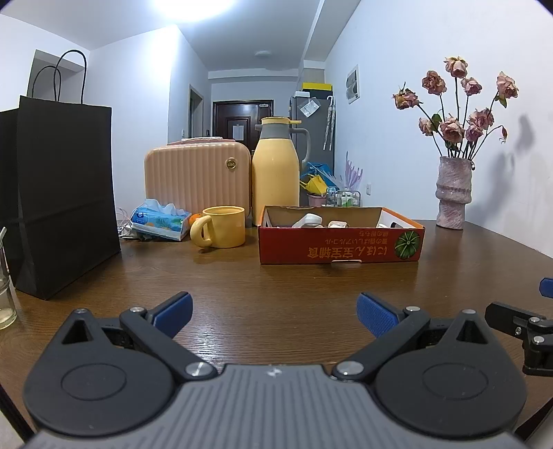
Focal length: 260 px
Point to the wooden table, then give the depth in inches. (277, 287), 15.1 inches
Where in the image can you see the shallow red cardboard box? (340, 247)
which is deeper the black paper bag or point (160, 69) point (160, 69)
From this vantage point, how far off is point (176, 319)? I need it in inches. 4.5
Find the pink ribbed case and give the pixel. (197, 173)
